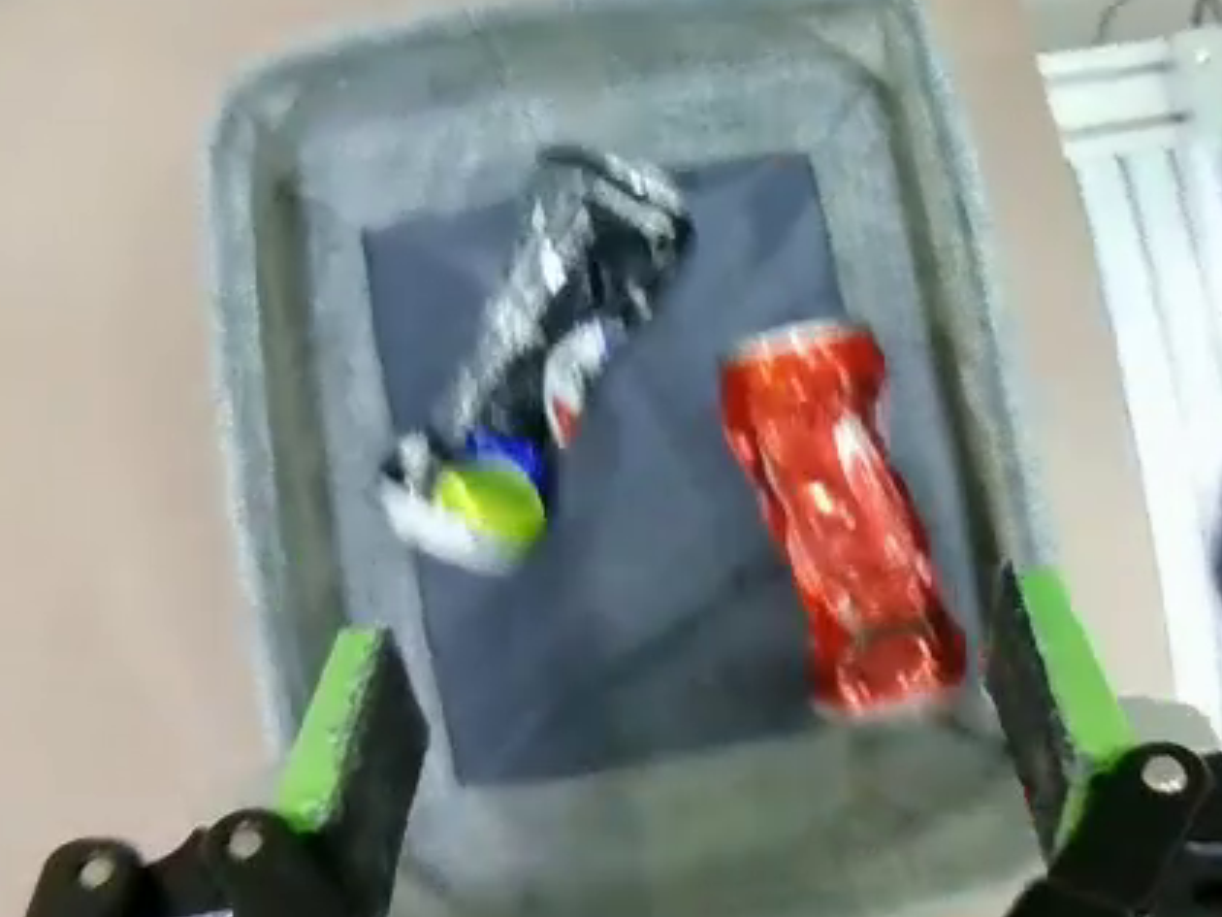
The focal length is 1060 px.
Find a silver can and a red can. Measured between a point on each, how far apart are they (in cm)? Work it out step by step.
Silver can: at (551, 318), depth ~ 31.6 cm
Red can: at (842, 537), depth ~ 31.4 cm
Gap in the image plane ~ 11.0 cm
Depth gap = 31.6 - 31.4 = 0.2 cm
Distance = sqrt(gap in the image plane**2 + depth gap**2) = sqrt(11.0**2 + 0.2**2) = 11.0 cm
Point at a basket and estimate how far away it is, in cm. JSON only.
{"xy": [274, 362], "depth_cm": 30.8}
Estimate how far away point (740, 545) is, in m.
0.352
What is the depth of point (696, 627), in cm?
34.9
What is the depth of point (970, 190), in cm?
29.0
